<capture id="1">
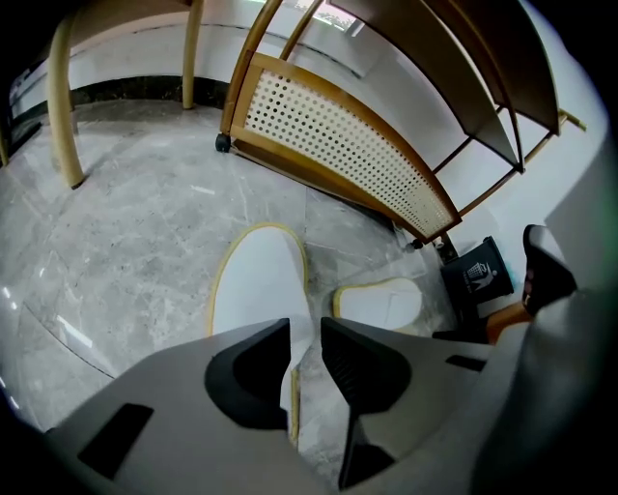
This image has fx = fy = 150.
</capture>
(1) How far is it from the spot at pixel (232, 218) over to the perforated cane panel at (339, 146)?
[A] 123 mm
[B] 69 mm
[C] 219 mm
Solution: C
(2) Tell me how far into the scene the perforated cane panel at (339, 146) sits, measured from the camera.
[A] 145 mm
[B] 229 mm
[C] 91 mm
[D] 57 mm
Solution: B
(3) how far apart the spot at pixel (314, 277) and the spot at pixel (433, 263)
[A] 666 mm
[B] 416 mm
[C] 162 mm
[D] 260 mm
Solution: A
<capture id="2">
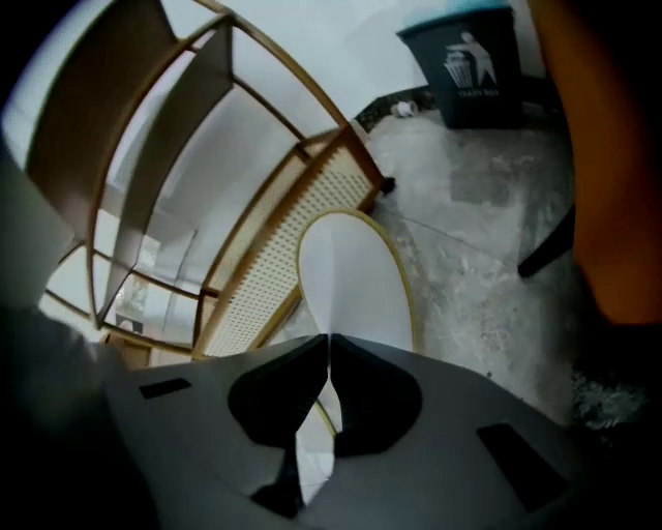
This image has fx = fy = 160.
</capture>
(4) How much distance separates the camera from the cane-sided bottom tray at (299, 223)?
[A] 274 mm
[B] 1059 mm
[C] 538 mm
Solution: A
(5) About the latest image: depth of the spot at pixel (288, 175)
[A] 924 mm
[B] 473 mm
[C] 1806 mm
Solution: B
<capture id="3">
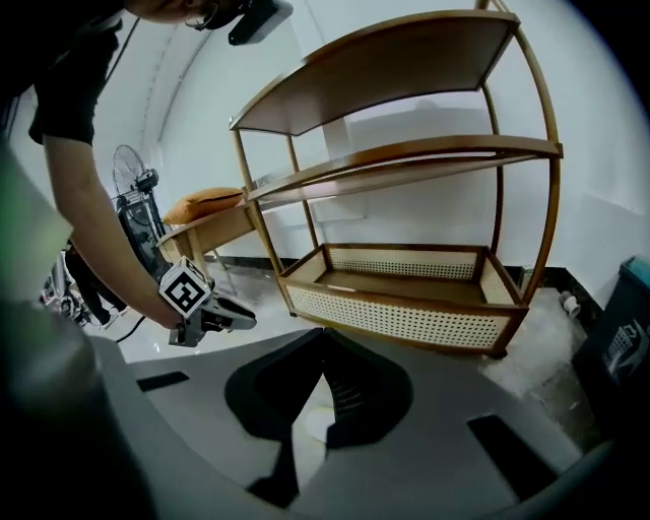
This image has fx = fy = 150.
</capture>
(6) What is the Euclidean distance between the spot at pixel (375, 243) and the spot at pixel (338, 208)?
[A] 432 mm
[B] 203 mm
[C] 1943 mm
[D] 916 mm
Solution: B
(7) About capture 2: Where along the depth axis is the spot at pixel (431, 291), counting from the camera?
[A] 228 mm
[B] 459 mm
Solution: A
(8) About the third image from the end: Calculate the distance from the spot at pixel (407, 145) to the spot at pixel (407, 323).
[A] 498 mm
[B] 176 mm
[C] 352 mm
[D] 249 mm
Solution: C
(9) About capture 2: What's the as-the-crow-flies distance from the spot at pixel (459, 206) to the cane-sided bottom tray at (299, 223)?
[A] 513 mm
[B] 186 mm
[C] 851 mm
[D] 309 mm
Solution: D
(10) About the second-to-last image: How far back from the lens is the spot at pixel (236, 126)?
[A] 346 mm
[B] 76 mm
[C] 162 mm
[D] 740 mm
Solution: A
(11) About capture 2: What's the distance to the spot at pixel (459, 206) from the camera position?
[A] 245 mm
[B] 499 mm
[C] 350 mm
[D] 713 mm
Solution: A
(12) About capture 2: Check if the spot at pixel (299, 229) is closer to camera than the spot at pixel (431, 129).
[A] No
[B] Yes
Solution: B
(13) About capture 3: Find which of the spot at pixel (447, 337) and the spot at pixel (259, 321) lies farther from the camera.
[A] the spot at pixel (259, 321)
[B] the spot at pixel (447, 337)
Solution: A
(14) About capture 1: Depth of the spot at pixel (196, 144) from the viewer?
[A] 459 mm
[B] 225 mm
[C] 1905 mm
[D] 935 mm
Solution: B
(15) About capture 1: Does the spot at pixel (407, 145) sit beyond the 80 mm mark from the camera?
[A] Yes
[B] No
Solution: A
